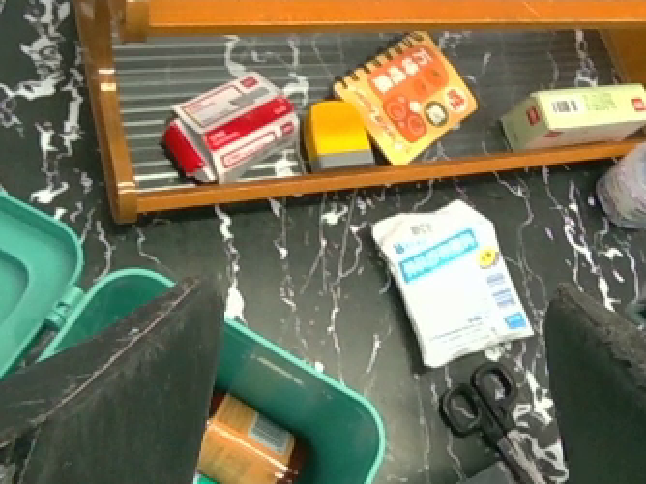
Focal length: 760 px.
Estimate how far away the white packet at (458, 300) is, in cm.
54.3
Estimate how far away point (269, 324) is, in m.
0.495
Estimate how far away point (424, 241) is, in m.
0.545
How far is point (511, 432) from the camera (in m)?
0.526
